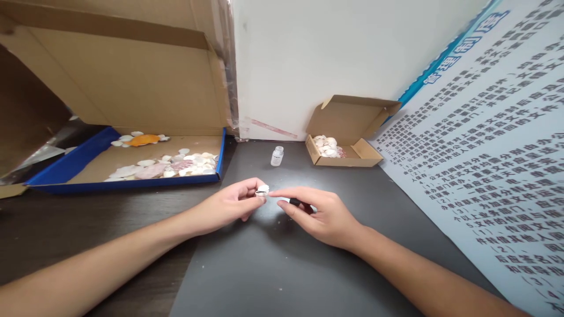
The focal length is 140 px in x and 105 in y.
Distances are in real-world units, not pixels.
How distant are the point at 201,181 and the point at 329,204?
24.1cm

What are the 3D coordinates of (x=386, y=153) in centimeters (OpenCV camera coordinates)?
(29.5, -1.2, 37.7)

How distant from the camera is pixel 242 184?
203 millimetres

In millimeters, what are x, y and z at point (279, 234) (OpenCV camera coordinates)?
(2, 158, 214)

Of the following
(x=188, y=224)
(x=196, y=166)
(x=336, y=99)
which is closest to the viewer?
(x=188, y=224)

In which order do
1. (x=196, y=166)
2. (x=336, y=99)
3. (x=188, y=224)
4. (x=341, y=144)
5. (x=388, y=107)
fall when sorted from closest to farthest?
(x=188, y=224) → (x=196, y=166) → (x=336, y=99) → (x=388, y=107) → (x=341, y=144)

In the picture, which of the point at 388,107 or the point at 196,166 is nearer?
the point at 196,166

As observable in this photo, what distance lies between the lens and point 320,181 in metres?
0.316

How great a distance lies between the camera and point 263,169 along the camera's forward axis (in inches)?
12.94

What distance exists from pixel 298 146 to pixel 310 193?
0.897 feet

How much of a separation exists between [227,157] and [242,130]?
0.104 meters

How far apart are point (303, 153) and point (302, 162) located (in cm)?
4.9

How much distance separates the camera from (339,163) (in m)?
0.363

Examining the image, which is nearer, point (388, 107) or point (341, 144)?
point (388, 107)

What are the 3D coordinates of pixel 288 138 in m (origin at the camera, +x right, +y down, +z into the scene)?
(0.032, -0.076, 0.422)

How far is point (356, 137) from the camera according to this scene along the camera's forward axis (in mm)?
435

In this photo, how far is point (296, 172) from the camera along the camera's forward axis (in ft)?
1.089

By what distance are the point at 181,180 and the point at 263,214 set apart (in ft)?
0.600

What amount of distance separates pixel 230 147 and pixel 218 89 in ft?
0.587

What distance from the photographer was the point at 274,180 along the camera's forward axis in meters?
0.303

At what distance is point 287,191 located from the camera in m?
0.183

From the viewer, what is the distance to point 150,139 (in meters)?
0.346

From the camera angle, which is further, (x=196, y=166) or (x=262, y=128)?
(x=262, y=128)
